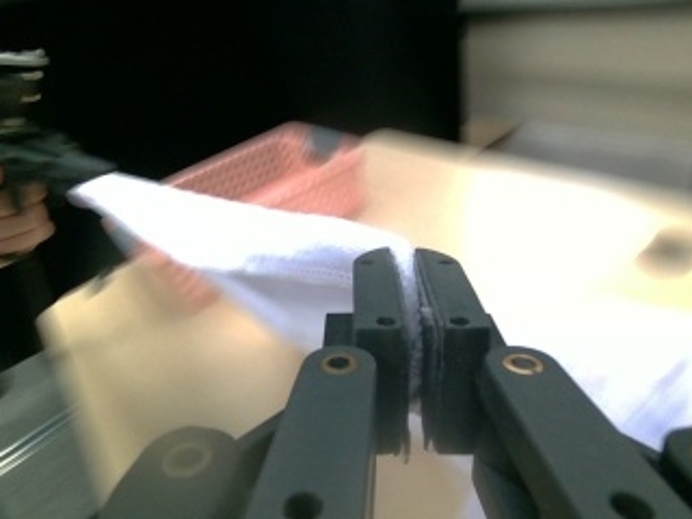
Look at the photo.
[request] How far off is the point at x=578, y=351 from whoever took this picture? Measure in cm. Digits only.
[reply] 37.3
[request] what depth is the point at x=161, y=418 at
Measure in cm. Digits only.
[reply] 42.0
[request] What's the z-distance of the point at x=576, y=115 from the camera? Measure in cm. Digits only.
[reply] 156.3
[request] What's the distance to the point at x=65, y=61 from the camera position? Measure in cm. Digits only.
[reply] 95.5
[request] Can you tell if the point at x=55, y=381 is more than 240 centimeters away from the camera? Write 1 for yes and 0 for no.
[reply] 0
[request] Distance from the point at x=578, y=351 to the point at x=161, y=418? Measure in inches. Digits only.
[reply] 14.2
